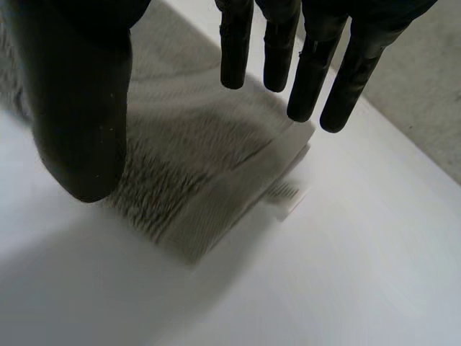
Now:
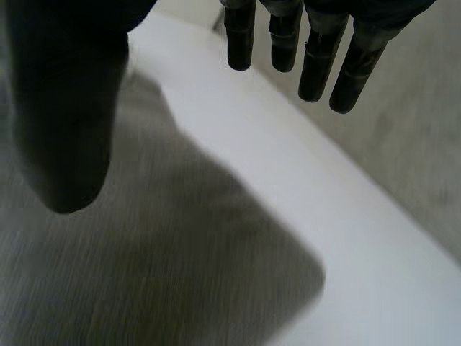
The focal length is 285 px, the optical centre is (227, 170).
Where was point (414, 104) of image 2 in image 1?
out of view
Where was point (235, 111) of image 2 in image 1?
out of view
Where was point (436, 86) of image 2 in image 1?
out of view
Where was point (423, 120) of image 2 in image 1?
out of view
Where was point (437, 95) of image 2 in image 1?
out of view
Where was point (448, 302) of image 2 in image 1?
[353, 119]
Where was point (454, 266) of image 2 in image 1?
[368, 105]
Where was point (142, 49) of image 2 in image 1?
out of view
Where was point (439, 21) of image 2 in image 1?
out of view
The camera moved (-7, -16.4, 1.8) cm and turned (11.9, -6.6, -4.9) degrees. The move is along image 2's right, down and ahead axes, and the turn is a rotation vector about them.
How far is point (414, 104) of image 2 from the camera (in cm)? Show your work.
In image 1: out of view, so can't triangulate
Estimated depth ≈ 56.5 cm
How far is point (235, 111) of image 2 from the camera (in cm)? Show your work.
In image 1: out of view, so can't triangulate
Estimated depth ≈ 52.6 cm
